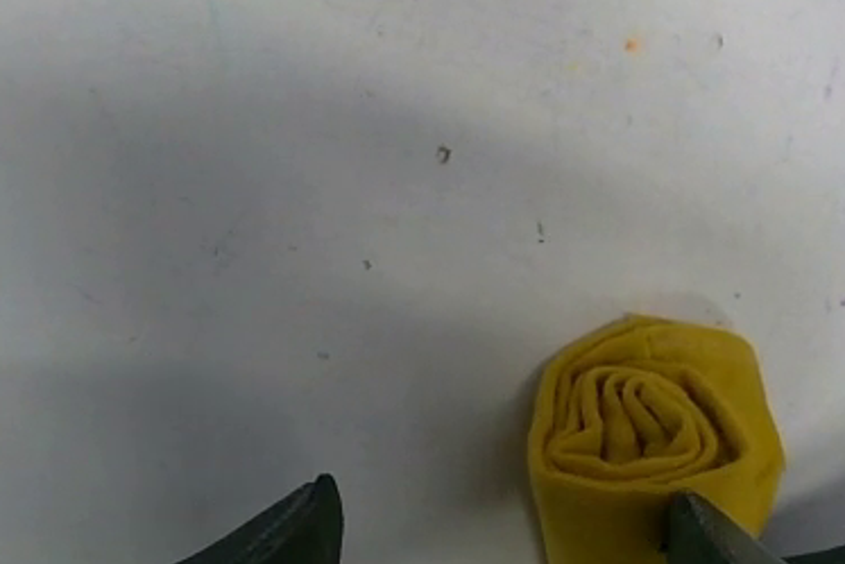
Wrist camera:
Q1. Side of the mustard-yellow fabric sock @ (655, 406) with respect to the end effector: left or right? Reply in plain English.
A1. Right, as far as I can tell.

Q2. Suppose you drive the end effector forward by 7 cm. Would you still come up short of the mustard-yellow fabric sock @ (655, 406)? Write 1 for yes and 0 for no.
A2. 0

